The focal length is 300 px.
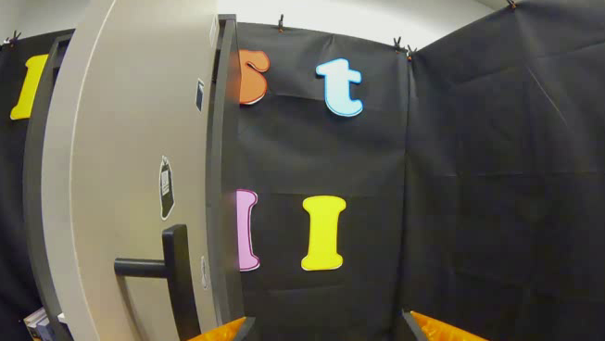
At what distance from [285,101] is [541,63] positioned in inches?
29.15

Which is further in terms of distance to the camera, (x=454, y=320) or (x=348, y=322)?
(x=348, y=322)

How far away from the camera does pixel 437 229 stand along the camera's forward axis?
809 mm

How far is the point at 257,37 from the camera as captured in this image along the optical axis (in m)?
0.904

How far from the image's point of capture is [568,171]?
430 millimetres

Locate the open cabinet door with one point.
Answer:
[137,150]

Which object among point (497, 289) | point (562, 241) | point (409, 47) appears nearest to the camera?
point (562, 241)

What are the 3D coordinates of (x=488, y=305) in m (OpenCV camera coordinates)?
(0.469, 0.386, 0.570)

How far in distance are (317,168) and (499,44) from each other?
0.692 meters

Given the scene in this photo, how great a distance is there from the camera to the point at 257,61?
0.889m

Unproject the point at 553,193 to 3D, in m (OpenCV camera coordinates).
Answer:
(0.532, 0.047, 0.462)

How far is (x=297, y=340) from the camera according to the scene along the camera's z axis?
2.818 ft

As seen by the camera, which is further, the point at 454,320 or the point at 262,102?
the point at 262,102

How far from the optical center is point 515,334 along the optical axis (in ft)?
1.517

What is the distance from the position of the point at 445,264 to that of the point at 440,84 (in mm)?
639

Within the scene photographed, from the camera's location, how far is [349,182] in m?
0.938

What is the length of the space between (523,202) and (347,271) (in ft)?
1.980

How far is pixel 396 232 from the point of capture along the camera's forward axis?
957mm
